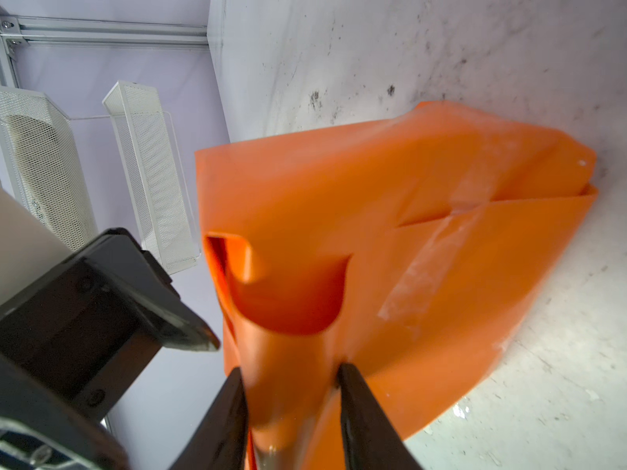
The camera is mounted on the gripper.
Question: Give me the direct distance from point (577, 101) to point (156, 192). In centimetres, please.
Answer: 51.5 centimetres.

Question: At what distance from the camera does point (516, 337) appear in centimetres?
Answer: 14.4 centimetres.

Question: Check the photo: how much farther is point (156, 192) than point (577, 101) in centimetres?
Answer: 34.8 centimetres.

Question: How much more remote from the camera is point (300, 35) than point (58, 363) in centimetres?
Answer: 13.2 centimetres.

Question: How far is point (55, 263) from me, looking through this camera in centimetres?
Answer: 12.5 centimetres.

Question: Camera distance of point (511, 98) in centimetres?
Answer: 12.0 centimetres.

